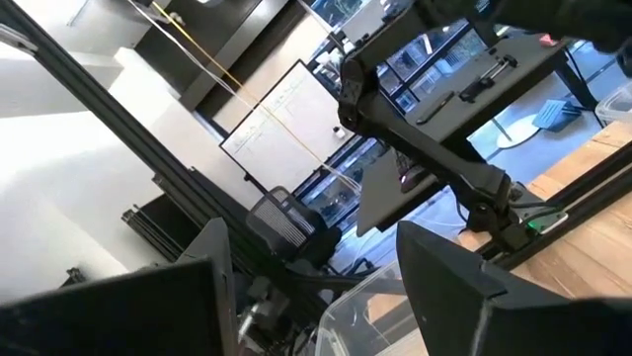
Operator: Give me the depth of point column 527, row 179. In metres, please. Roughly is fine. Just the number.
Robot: 2.09
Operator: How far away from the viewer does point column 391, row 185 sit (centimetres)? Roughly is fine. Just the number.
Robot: 113
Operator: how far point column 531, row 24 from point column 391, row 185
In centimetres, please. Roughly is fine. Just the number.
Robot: 82
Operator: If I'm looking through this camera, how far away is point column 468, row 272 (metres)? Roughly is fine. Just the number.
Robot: 0.07
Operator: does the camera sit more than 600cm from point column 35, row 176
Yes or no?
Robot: No.
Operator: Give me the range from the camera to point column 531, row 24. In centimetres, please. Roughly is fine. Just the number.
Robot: 33
